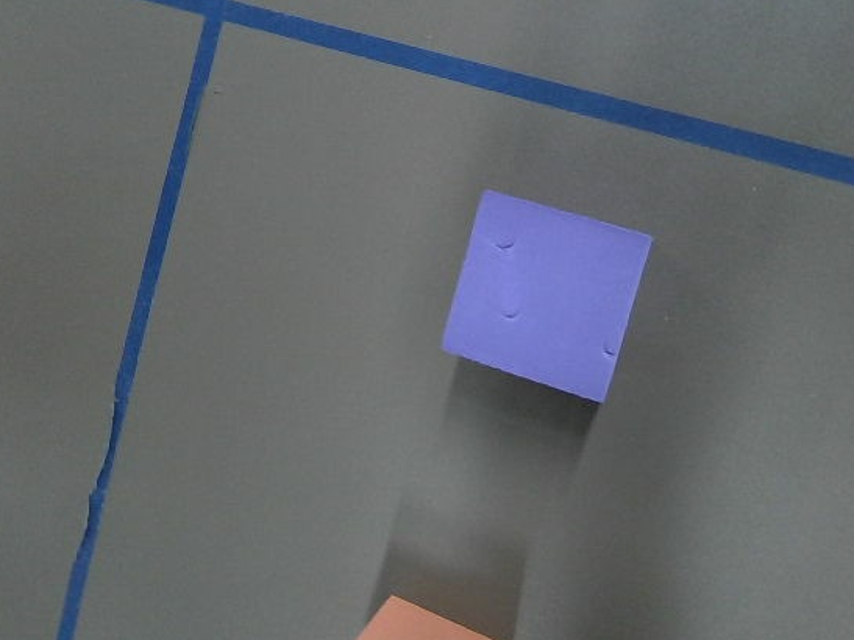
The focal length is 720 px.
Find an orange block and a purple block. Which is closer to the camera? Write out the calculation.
Orange block: pixel (406, 639), depth: about 30.5 cm
Purple block: pixel (548, 281), depth: about 25.0 cm
Compare the depths: 25.0 < 30.5
Closer to the camera: purple block
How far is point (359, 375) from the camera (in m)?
0.335
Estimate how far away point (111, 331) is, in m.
0.369
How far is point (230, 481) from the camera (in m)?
0.355
